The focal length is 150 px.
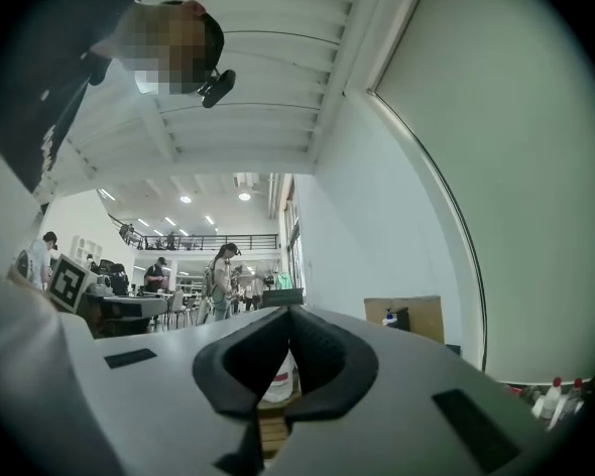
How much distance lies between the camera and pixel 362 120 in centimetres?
91.5

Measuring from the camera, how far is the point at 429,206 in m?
0.563

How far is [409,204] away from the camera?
0.674m

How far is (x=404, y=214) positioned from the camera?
71.4cm

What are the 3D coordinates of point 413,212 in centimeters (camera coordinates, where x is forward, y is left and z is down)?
(65.6, -58.1, -12.0)

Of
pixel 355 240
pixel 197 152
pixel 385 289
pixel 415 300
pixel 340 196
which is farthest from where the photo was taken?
pixel 197 152

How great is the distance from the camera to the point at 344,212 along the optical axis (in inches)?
53.49

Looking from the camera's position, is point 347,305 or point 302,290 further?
point 302,290

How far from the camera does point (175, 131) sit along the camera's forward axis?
49.81 inches

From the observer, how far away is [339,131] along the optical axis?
1.264 m

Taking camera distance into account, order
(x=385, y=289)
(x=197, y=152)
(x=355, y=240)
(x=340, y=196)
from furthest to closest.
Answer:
1. (x=197, y=152)
2. (x=340, y=196)
3. (x=355, y=240)
4. (x=385, y=289)

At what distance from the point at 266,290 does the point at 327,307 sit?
0.776 m

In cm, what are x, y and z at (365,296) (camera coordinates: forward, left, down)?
(107.9, -51.4, 44.9)

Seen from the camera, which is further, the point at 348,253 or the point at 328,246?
the point at 328,246

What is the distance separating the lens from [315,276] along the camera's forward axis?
2.300 meters

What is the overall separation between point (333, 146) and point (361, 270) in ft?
4.122

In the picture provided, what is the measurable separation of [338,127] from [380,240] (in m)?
1.160

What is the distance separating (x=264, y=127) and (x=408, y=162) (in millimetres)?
1604

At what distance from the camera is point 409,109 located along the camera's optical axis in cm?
66.0

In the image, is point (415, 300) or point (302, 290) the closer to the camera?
point (415, 300)

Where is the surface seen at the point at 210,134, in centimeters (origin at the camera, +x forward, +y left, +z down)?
(146.1, 105.6, -124.8)

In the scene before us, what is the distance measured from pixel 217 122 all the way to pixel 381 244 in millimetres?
2013

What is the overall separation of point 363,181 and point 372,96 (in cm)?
74.7
